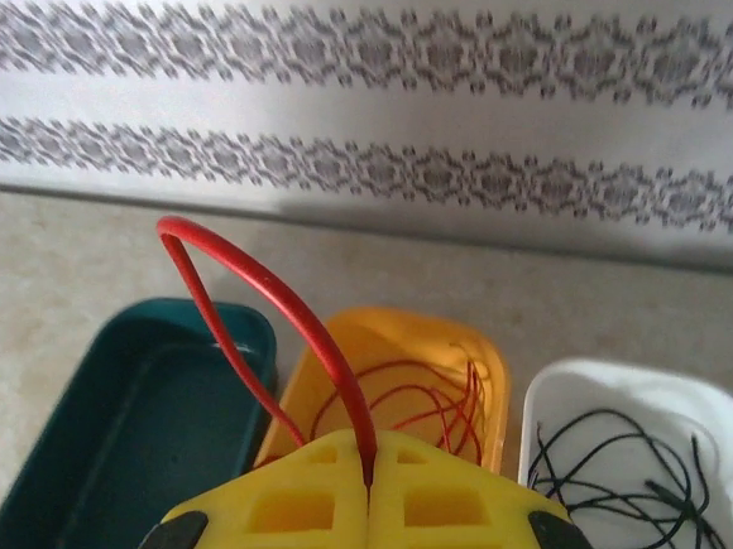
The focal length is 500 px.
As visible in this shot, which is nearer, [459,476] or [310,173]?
[459,476]

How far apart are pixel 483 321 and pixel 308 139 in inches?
10.09

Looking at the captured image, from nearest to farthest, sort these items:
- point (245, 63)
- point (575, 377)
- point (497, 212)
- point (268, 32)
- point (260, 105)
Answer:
point (575, 377), point (268, 32), point (245, 63), point (260, 105), point (497, 212)

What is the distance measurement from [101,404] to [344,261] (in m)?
0.270

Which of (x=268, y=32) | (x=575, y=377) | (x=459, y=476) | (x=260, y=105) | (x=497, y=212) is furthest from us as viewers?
(x=497, y=212)

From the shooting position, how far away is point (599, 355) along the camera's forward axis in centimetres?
45.7

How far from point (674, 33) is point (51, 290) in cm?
64.1

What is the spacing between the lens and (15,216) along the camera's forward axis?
0.632m

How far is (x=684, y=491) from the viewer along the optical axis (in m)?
0.374

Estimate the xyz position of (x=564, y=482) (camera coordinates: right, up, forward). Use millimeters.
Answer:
(152, -161, 383)

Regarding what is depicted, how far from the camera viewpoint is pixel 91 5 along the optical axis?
44.8 centimetres

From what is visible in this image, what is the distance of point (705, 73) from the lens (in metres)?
0.382

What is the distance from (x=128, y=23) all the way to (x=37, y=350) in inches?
13.22

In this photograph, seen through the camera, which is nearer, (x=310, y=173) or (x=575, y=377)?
(x=575, y=377)

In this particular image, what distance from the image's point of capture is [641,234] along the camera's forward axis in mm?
515

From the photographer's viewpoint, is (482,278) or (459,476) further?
(482,278)

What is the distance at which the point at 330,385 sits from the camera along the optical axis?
0.444m

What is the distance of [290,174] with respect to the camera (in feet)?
1.833

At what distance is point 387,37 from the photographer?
0.415 metres

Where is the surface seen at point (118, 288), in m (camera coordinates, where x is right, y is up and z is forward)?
(-0.275, -0.015, 0.545)

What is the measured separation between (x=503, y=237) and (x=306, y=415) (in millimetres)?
296

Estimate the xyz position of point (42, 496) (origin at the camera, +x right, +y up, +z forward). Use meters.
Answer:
(-0.246, -0.169, 0.371)

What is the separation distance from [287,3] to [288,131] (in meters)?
0.131
